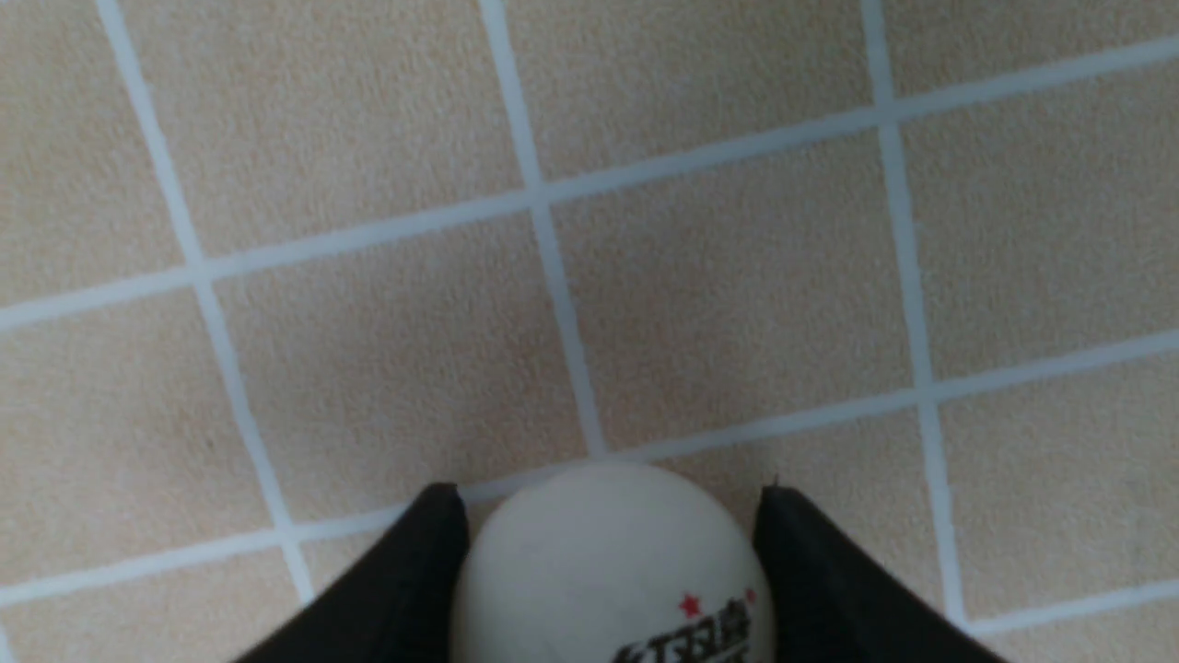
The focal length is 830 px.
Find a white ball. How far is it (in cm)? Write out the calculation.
Location: (612, 576)
Edge pixels: (464, 563), (758, 563)
Size in the image = 758 − 464 = 294 px
Physical size ≈ 3.5 cm
Distance = focal length × physical size ÷ size in the image = 830 × 3.5 ÷ 294 = 9.9 cm
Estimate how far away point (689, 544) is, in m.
0.094
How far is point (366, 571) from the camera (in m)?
0.091
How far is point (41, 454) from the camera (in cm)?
11.8
